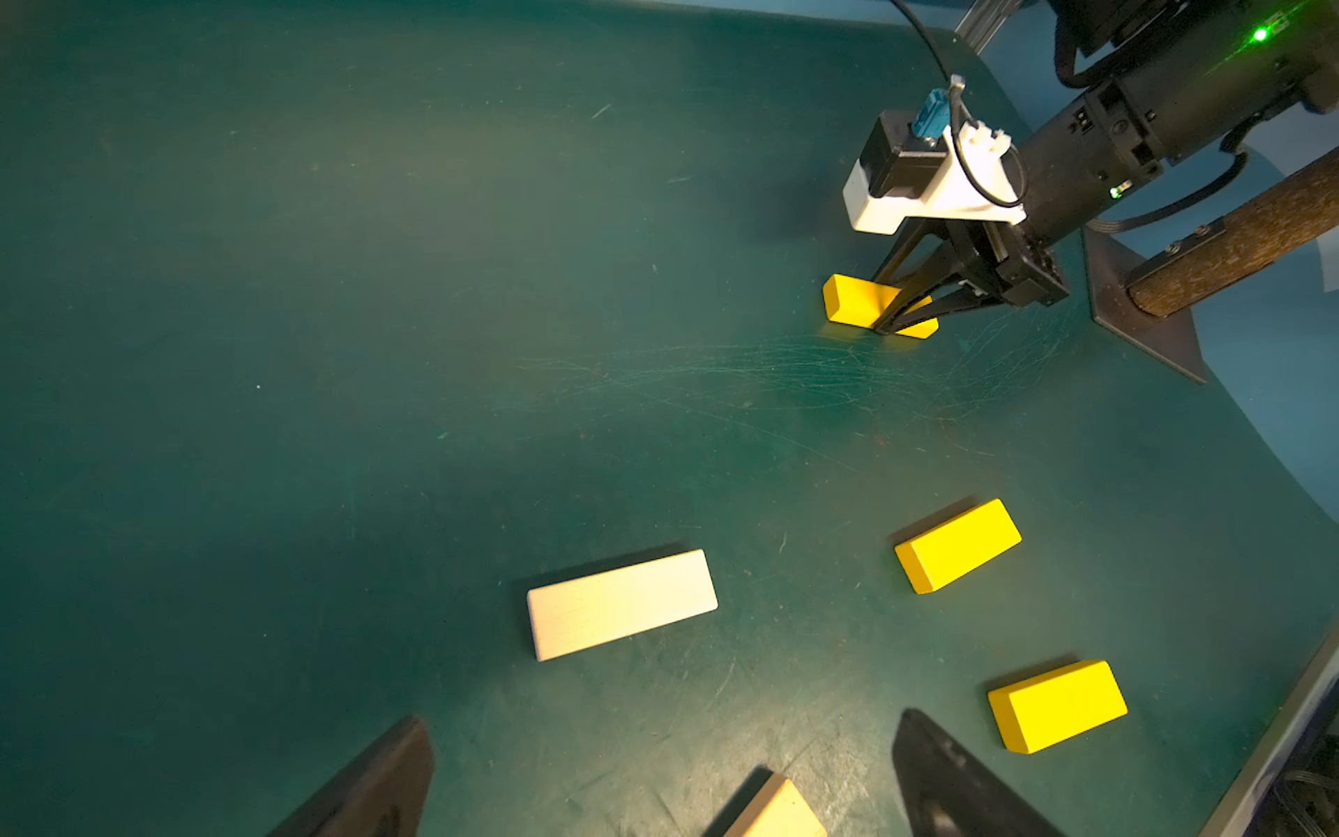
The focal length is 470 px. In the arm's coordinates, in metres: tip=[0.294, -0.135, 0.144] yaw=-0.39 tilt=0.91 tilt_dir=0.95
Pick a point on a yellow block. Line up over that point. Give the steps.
Yellow block: pixel (1062, 702)
Where the gripper would land: (580, 671)
Gap right in the picture ≈ 0.276 m
Gap up in the picture ≈ -0.019 m
Picture right, in the arm's axes = (cos(yaw), sin(yaw)) = (cos(-0.39), sin(-0.39)) = (0.925, -0.380)
Picture up, in the arm's axes = (-sin(yaw), cos(yaw)) = (0.380, 0.925)
Move = gap right * picture right + gap up * picture up = 0.276 * (0.925, -0.380) + (-0.019) * (0.380, 0.925) = (0.248, -0.122) m
Target = tip + move = (0.294, -0.135) + (0.248, -0.122) = (0.542, -0.257) m
Distance to move = sqrt(0.248^2 + (-0.122)^2) = 0.276 m
Lined up before moving (within 0.02 m)? 0.276 >= 0.02, so no
